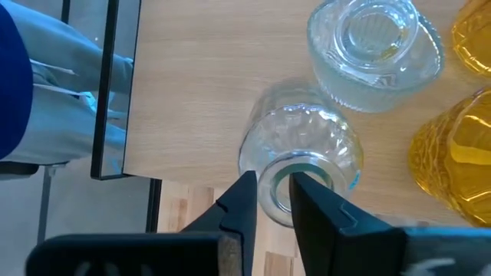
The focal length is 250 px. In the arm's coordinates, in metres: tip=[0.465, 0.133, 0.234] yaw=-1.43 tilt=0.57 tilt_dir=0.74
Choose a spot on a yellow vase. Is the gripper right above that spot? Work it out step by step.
Yellow vase: at (450, 142)
Going straight down, the gripper lands at: (275, 179)
Error right in the picture ≈ 0.072 m
Error up in the picture ≈ 0.016 m
Picture right, in the arm's axes = (cos(yaw), sin(yaw)) = (cos(-1.43), sin(-1.43)) = (0.140, -0.990)
Picture up, in the arm's axes = (-sin(yaw), cos(yaw)) = (0.990, 0.140)
Move = error right × picture right + error up × picture up = 0.072 × (0.140, -0.990) + 0.016 × (0.990, 0.140) = (0.026, -0.069) m
New position = tip + move = (0.465, 0.133) + (0.026, -0.069) = (0.491, 0.064) m
Length of the move = √(0.026² + (-0.069)²) = 0.074 m
Lined up (within 0.02 m)? 0.074 ≥ 0.02, so no
